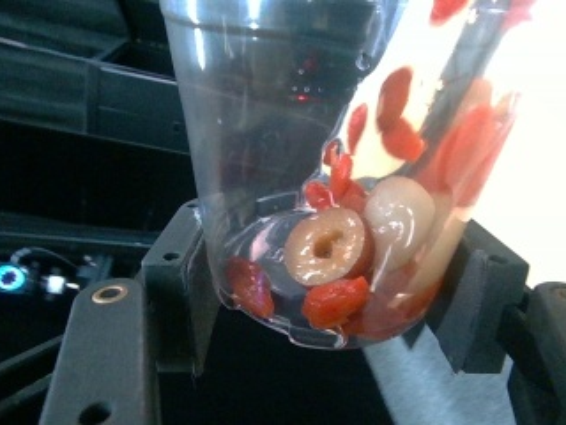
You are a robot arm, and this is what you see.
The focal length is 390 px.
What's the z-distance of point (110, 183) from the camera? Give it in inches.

49.7 in.

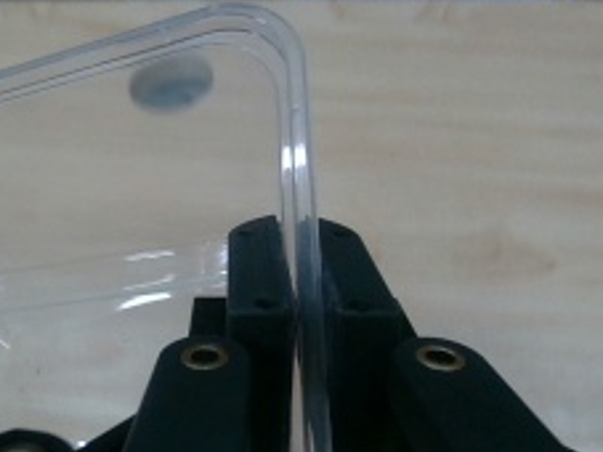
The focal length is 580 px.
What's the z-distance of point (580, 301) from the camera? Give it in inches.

9.1 in.

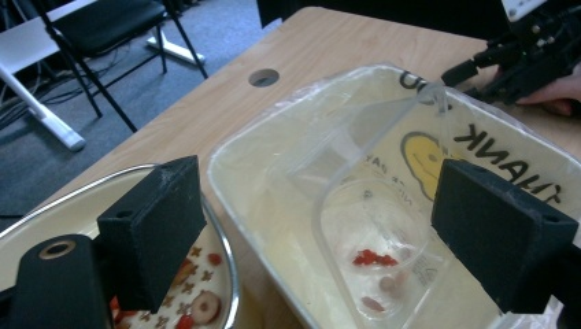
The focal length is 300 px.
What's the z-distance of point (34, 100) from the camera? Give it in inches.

55.5 in.

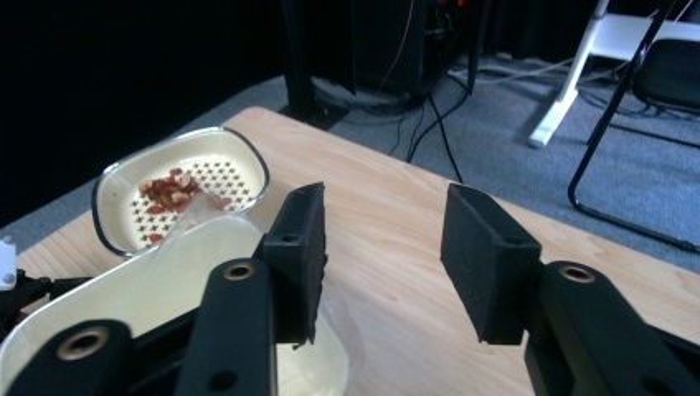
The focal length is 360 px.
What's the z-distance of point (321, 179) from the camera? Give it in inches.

19.6 in.

